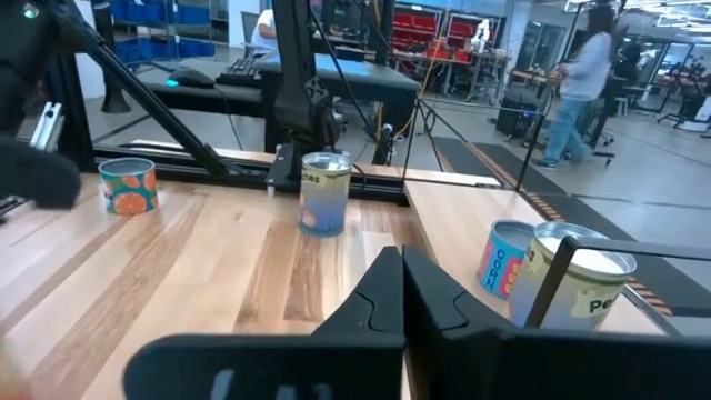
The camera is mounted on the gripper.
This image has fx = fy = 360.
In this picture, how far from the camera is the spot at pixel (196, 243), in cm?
44.8 centimeters
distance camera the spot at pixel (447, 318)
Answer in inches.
2.5 inches
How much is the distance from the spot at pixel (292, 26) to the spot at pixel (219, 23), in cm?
432.2 centimeters
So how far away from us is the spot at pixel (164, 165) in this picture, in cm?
60.3 centimeters
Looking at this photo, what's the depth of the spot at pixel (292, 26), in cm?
46.9 centimeters
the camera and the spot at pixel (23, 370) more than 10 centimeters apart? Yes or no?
yes
